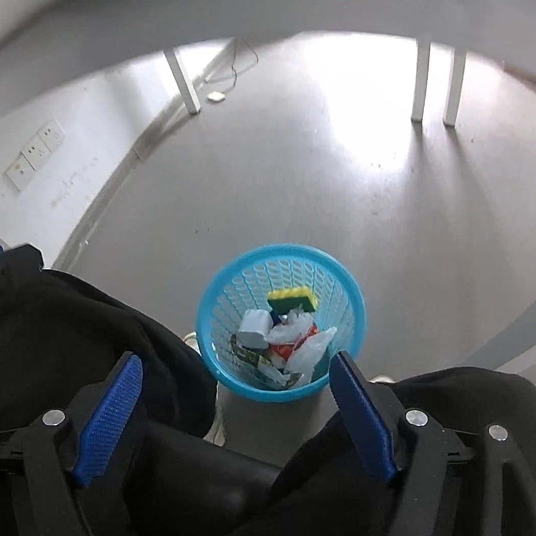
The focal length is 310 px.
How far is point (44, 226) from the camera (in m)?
0.844
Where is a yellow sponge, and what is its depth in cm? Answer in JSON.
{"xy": [283, 301], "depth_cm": 59.7}
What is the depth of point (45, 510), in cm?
4.0
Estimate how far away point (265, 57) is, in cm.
151.1
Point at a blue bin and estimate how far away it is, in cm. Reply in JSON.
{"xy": [241, 287], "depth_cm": 57.0}
